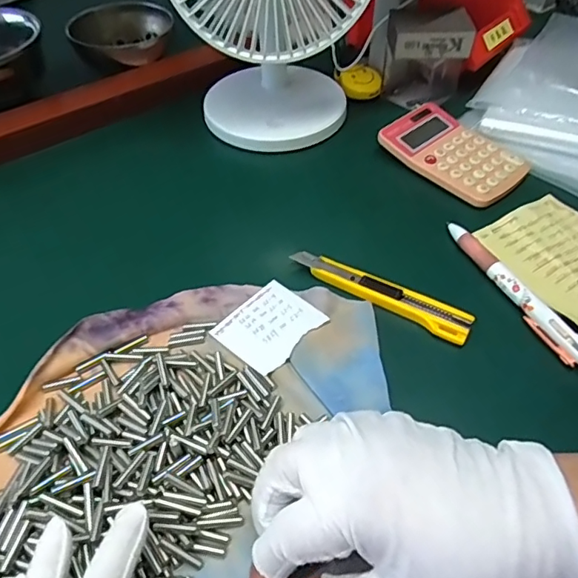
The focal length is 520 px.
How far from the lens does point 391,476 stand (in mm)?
206

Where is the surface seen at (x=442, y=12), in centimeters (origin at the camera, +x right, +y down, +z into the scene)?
(14.4, -26.0, 49.3)

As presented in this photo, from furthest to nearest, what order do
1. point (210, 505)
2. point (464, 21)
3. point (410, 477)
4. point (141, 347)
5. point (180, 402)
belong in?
point (464, 21), point (141, 347), point (180, 402), point (210, 505), point (410, 477)

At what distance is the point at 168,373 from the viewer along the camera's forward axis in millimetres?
317

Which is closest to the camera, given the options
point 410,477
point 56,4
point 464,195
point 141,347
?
point 410,477

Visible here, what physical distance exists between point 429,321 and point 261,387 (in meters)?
0.116

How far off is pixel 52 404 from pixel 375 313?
0.684 feet

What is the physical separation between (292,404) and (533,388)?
0.496ft

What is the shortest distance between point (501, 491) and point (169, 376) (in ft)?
0.627

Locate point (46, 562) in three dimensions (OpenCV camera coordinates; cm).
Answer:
(-10.2, 11.4, 22.0)

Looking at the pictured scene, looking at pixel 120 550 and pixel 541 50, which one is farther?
pixel 541 50

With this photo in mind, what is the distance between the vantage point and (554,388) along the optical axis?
321mm

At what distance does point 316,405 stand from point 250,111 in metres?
0.302

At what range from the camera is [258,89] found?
1.680 ft

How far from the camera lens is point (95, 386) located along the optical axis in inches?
12.44

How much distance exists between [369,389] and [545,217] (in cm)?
21.7

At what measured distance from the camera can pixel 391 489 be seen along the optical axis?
203 mm

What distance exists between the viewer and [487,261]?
14.55 inches

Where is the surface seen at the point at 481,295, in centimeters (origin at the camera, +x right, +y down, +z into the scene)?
(13.5, 0.4, 36.8)

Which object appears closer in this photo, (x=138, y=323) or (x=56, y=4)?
(x=138, y=323)

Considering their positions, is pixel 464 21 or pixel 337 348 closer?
pixel 337 348

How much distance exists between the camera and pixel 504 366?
334 millimetres

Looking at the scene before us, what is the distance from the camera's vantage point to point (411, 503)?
19.9cm
